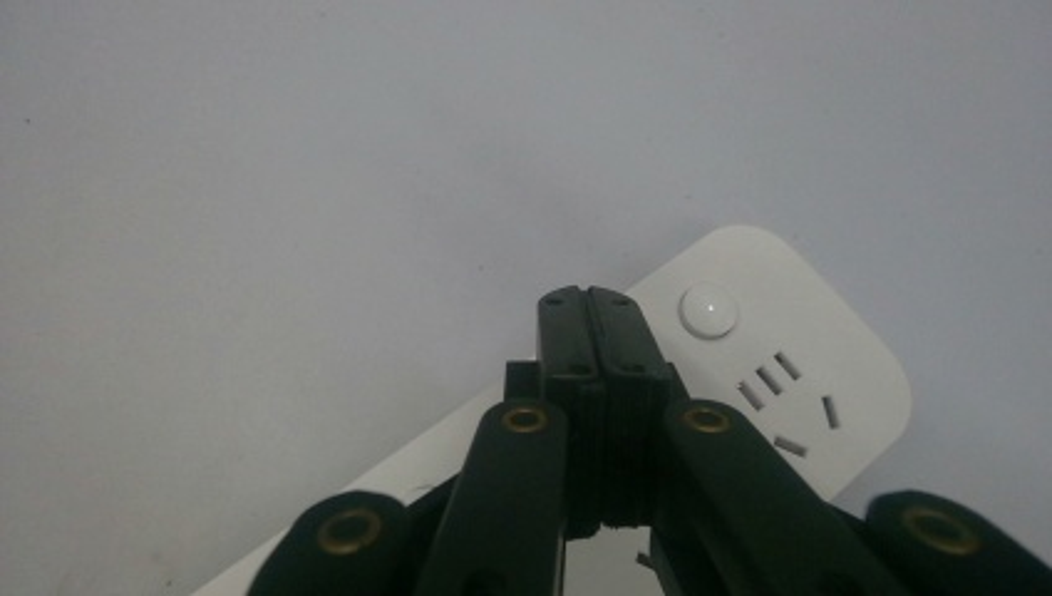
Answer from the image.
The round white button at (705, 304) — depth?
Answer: Maybe 13 centimeters.
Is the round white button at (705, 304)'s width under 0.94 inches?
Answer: yep
